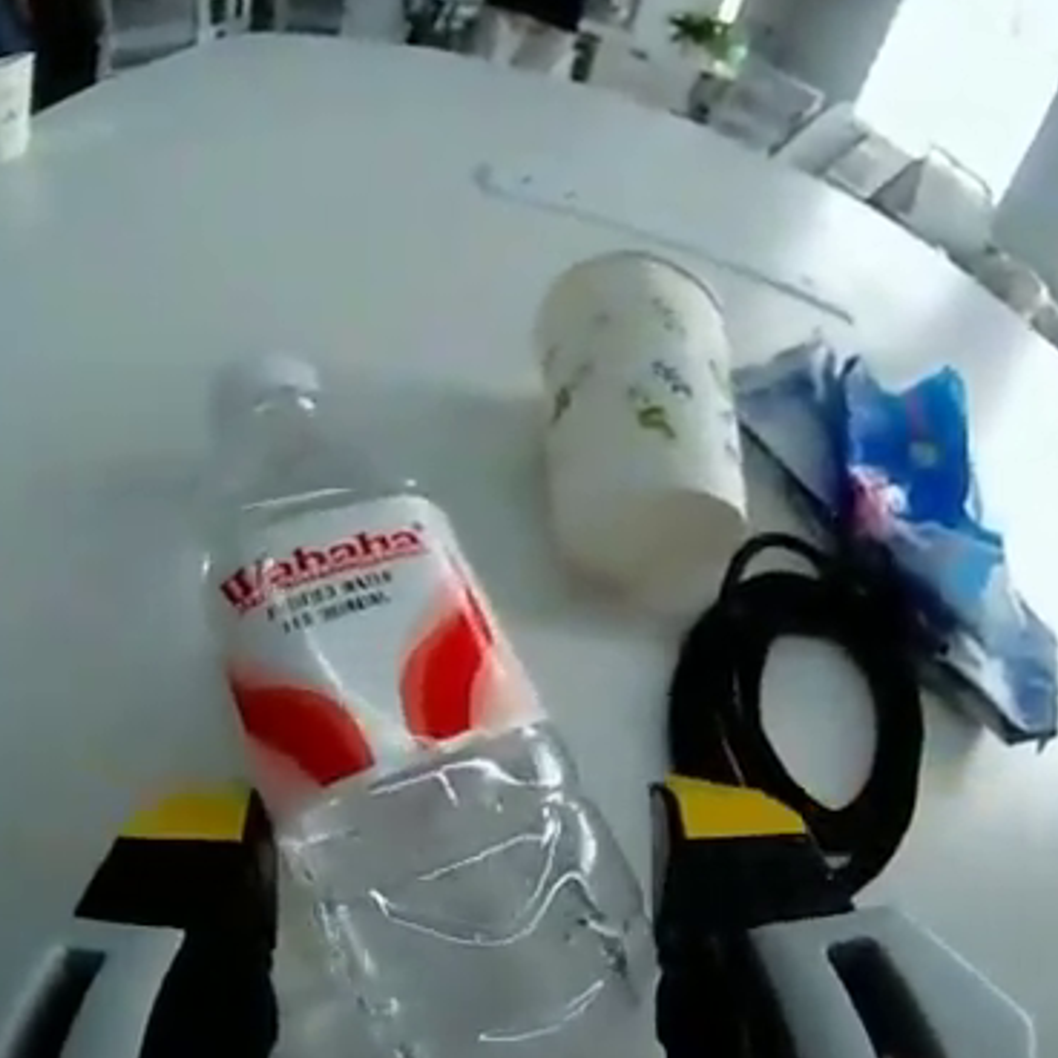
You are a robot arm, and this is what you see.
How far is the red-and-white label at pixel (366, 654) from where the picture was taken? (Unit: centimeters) Estimated at 9.6 centimeters.
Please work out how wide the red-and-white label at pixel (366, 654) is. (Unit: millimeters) About 46 millimeters, judging by the image.
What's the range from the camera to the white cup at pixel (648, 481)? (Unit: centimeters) The depth is 14.1 centimeters.
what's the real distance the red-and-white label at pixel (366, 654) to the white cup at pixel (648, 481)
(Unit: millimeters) I get 83 millimeters.
